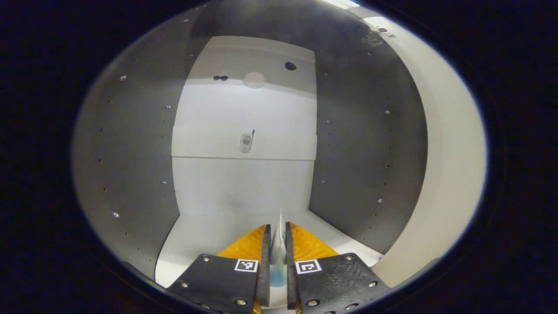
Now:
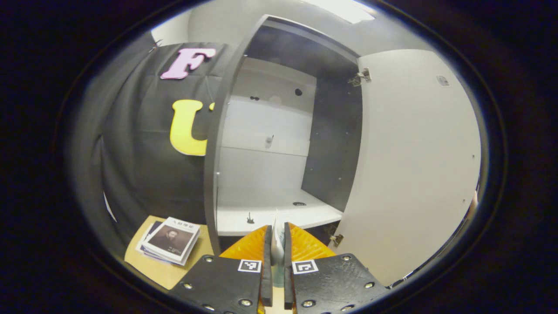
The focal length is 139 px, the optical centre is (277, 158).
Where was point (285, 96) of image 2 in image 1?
[269, 71]
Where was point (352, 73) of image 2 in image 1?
[361, 31]
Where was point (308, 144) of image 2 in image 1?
[315, 140]
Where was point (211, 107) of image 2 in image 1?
hidden
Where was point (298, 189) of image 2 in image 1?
[302, 211]
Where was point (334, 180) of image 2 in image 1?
[367, 203]
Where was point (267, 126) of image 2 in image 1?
[241, 117]
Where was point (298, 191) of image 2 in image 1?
[302, 214]
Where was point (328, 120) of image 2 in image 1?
[343, 98]
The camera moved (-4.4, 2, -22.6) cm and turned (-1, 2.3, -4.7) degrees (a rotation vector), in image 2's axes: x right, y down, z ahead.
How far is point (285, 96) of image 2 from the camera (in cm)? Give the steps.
Match in image 1: (269, 71)
Lens distortion: too large to triangulate
Depth: about 53.5 cm
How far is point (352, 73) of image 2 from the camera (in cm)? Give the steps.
Match in image 1: (361, 31)
Lens distortion: too large to triangulate
Depth: about 35.8 cm
